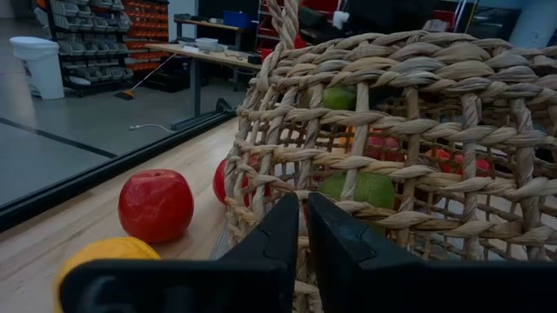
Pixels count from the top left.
Of the spot at column 348, row 72 and the spot at column 392, row 28, which is a longer way from the camera? Reply in plain English.

Out of the spot at column 348, row 72 and the spot at column 392, row 28, the one further from the camera is the spot at column 392, row 28.

Find the depth of the spot at column 84, row 142. (in meters) Reply in plain English.

The estimated depth of the spot at column 84, row 142 from the camera is 2.18 meters.

Measure the straight-line distance from the spot at column 112, row 86 to the spot at column 84, row 142. (in meters) Reply in plain English.

The spot at column 112, row 86 and the spot at column 84, row 142 sit about 1.61 meters from each other.

Of the two, the spot at column 103, row 22 and the spot at column 34, row 58, which one is farther back? Reply in plain English.

Measured from the camera, the farther of the spot at column 103, row 22 and the spot at column 34, row 58 is the spot at column 103, row 22.

